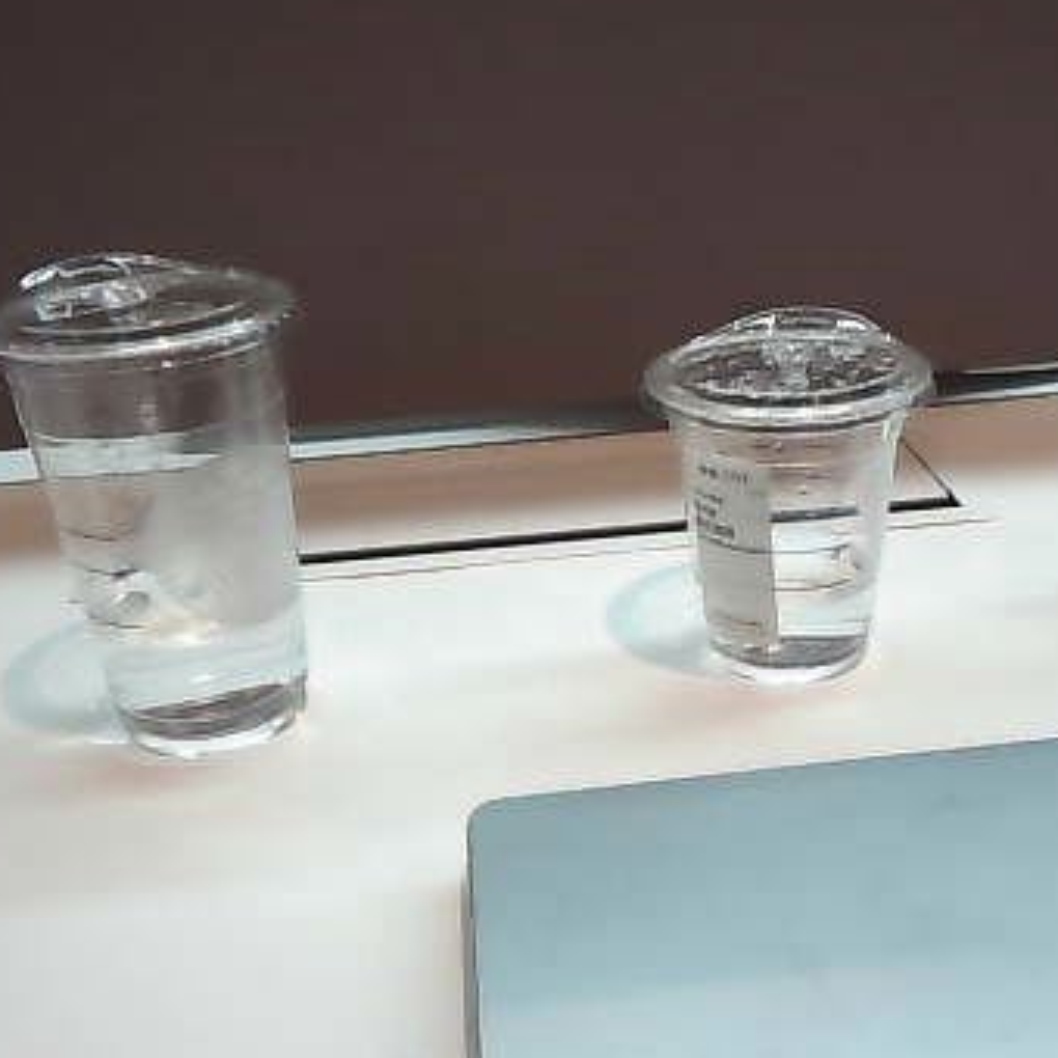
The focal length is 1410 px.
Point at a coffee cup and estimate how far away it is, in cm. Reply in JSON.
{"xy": [782, 490], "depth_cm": 45.4}
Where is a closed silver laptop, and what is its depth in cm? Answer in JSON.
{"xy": [1025, 947], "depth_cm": 33.8}
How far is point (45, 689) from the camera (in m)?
0.529
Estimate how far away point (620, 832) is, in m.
0.390
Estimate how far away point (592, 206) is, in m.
0.689
